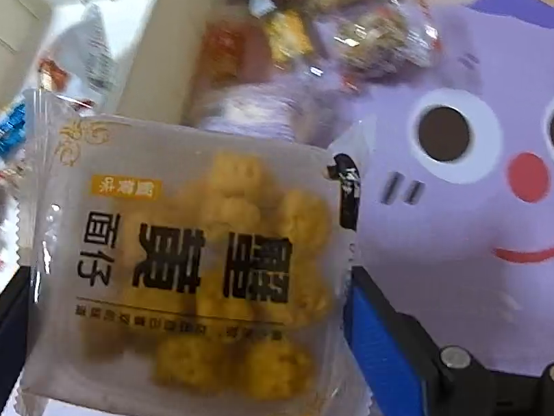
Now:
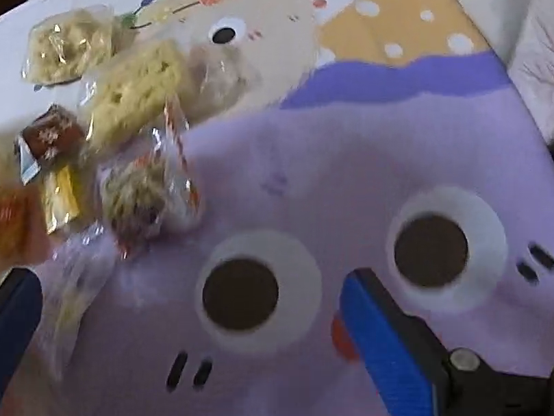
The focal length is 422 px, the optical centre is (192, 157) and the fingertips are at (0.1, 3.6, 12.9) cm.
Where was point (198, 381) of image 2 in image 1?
[411, 196]
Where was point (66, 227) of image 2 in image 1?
[298, 58]
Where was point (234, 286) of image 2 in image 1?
[439, 127]
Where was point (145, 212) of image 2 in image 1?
[387, 52]
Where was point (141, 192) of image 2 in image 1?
[387, 36]
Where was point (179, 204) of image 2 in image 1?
[421, 50]
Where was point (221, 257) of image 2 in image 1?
[430, 103]
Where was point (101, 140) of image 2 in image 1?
out of view
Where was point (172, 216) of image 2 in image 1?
[412, 59]
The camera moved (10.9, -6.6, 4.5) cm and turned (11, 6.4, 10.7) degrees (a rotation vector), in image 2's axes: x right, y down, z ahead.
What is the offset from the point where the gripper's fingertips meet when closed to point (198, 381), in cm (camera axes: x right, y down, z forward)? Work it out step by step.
Match in image 1: (411, 196)
Lens distortion: too large to triangulate
Estimated depth ≈ 19.2 cm
Right of the camera ≈ 0.3 cm
Down from the camera ≈ 11.3 cm
Offset = (right, down, depth) - fingertips = (0.3, 11.3, 19.2) - (0.1, 3.6, 12.9) = (0.2, 7.7, 6.3) cm
Would the fingertips close on that exact spot? no
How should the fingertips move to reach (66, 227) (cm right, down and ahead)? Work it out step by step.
Match in image 1: (298, 58)
Lens distortion: small
Corrected for the turn = (298, 58) rotated by (-11, -6.4, -10.7) degrees = (235, 129)
Parallax in x = 235 - 66 = 169 px
Pixels from centre = 235 - 192 = 43 px
Depth = (focal length · move right - pixels from centre · move ahead) / parallax = (422 · 10.9 - 43 · 4.5) / 169 = (4599.8 - 193.5) / 169 = 4406.3 / 169 = 26.1 cm
Right of the camera ≈ -8.1 cm
Down from the camera ≈ 4.6 cm
Offset = (right, down, depth) - fingertips = (-8.1, 4.6, 26.1) - (0.1, 3.6, 12.9) = (-8.2, 1.0, 13.2) cm
Would the fingertips close on that exact spot? no
